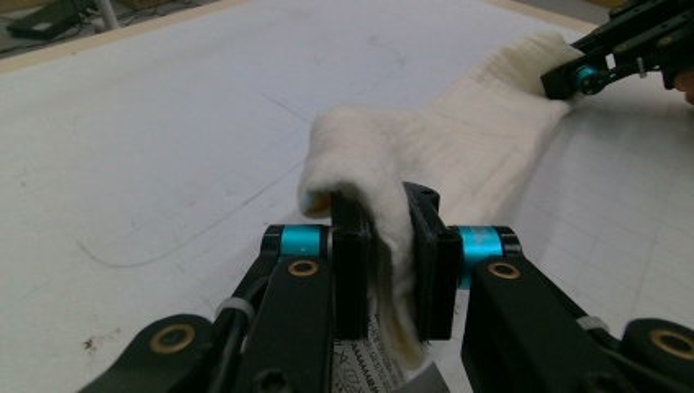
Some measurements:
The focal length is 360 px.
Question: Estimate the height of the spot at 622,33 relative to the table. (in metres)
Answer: 0.054 m

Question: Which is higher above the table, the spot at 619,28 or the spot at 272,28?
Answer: the spot at 619,28

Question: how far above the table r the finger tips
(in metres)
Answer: 0.058 m

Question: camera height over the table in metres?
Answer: 0.144 m

